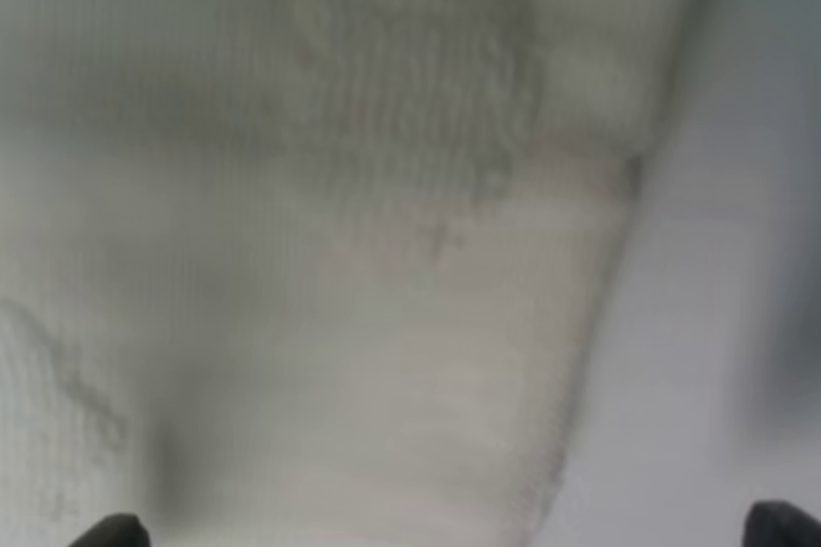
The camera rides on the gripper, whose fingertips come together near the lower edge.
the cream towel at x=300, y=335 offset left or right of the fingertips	Left 18 millimeters
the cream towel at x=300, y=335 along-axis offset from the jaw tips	6 millimeters
